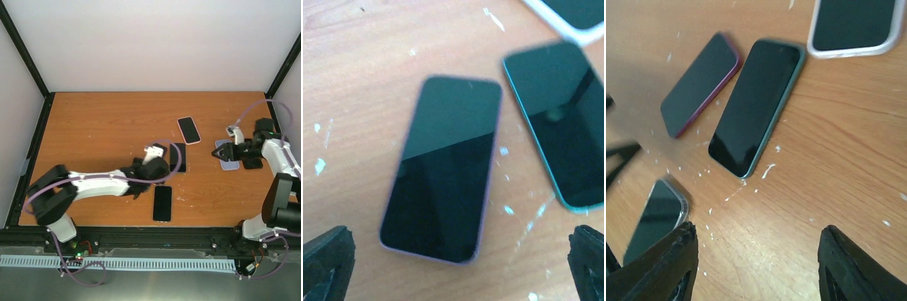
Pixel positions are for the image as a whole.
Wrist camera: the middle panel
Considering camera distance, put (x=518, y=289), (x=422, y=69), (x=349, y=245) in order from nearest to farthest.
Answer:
(x=349, y=245), (x=518, y=289), (x=422, y=69)

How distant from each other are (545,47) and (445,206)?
169mm

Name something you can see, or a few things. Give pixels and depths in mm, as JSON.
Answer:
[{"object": "purple-cased phone", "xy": [445, 167], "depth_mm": 187}]

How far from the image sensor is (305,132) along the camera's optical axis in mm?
218

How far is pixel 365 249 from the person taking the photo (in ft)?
0.570

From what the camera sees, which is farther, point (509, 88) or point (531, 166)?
point (509, 88)

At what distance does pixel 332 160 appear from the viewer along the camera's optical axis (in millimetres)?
204

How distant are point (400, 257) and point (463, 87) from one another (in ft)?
0.467

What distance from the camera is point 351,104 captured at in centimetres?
22.6

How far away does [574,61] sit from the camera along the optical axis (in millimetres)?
214

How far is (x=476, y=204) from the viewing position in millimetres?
173

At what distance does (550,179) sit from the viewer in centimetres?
18.3

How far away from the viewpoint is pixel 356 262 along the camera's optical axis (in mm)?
170

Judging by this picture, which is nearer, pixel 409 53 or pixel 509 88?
pixel 509 88

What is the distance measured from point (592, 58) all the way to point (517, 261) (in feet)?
0.629

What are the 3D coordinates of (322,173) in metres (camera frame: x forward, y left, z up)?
(0.200, 0.107, -0.019)

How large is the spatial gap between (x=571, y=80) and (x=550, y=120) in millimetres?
45

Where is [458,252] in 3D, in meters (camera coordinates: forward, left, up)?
(0.163, -0.004, -0.068)
